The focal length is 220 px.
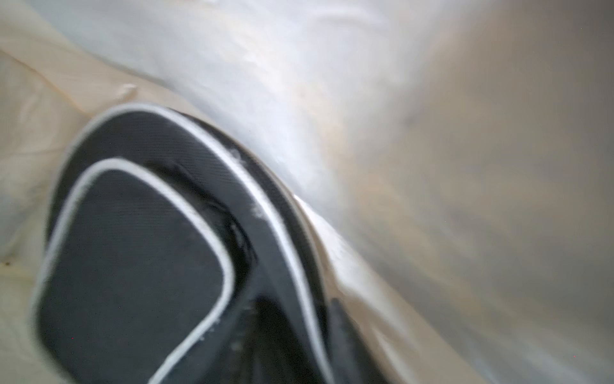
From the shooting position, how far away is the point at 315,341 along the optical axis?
89 mm

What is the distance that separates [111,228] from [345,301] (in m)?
0.125

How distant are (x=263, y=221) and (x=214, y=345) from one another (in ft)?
0.231

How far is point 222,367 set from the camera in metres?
0.063

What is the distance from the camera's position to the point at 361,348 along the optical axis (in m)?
0.067

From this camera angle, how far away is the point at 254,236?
10.1 cm

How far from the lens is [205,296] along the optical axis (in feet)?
0.369

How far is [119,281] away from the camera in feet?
0.355

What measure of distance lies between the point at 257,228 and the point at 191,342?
72 millimetres

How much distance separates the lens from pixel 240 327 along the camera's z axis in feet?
0.253

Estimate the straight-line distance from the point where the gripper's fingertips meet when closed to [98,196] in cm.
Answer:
11.2

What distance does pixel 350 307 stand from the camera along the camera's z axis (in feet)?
0.396

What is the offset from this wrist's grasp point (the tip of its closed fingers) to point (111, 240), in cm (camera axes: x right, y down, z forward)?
(-9.5, -2.8, 1.0)

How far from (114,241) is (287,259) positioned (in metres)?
0.085

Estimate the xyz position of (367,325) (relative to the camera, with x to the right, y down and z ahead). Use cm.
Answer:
(3.9, 6.9, 11.7)

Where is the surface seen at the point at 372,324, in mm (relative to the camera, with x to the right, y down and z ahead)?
(41, 69, 118)

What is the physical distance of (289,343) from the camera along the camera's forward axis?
0.088 metres

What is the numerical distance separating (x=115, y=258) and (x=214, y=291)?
0.050 m

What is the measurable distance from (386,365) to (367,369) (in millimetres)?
72

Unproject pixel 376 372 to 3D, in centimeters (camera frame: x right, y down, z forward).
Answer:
(2.2, 4.8, 6.0)
